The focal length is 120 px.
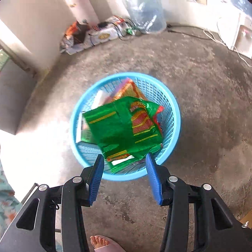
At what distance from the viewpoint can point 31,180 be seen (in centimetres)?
49.9

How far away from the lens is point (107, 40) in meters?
0.719

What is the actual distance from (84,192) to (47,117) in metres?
0.700

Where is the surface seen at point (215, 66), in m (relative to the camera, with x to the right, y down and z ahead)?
(0.478, -0.319, 0.437)

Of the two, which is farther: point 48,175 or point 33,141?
point 33,141

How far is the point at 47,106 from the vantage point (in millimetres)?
642

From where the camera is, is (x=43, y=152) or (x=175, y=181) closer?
(x=175, y=181)

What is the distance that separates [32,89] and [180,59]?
120.1 centimetres

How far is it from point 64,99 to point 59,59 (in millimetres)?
577

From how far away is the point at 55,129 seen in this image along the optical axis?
1.812 ft

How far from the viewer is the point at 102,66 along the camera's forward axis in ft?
2.017

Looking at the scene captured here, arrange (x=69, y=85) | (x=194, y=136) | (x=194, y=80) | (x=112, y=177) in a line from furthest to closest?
(x=69, y=85)
(x=194, y=80)
(x=194, y=136)
(x=112, y=177)

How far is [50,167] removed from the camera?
1.609 ft

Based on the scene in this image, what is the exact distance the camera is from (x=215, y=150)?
1.114ft

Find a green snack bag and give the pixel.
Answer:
[123,128]

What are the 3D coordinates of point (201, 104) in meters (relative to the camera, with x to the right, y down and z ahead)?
(0.306, -0.086, 0.406)

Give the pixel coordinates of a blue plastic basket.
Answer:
(171, 108)

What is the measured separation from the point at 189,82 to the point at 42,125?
2.694ft

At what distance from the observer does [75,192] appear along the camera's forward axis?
63mm
